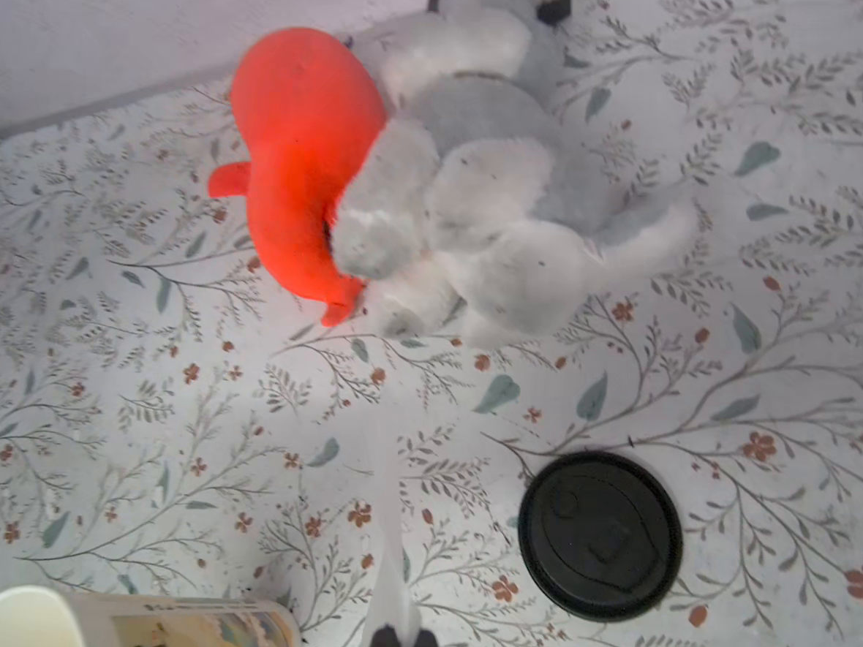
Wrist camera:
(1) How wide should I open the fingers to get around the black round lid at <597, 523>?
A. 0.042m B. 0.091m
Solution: B.
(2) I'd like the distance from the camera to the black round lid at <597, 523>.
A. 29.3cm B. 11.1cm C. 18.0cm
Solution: A.
